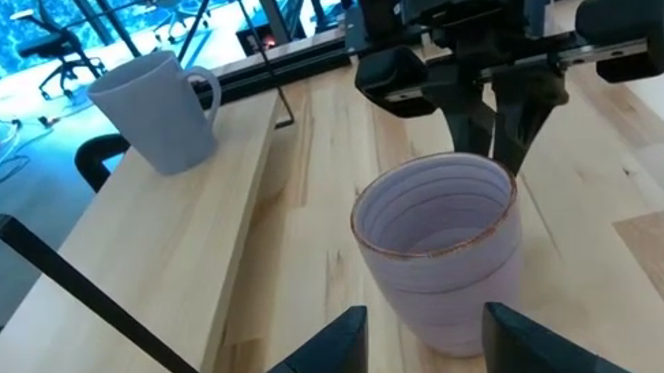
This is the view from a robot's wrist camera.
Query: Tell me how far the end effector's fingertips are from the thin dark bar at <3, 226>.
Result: about 169 millimeters
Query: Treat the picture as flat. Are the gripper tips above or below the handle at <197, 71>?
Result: below
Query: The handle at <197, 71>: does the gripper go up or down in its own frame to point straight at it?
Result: up
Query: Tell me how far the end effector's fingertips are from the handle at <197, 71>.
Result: about 412 millimeters
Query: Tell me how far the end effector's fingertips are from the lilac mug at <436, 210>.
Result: about 167 millimeters
